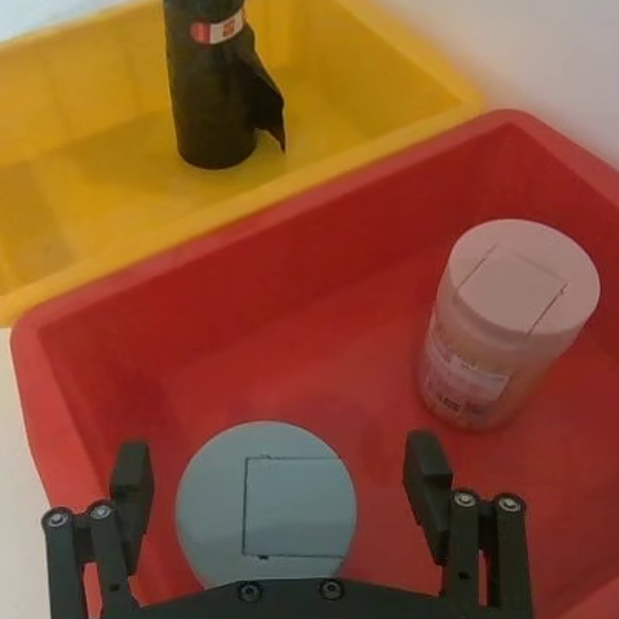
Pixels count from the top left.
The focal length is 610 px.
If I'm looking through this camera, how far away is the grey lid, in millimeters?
159 millimeters
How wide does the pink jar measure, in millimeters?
46 millimeters
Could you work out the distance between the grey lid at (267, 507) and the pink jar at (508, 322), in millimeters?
96 millimeters
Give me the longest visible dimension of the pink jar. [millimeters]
84 millimeters
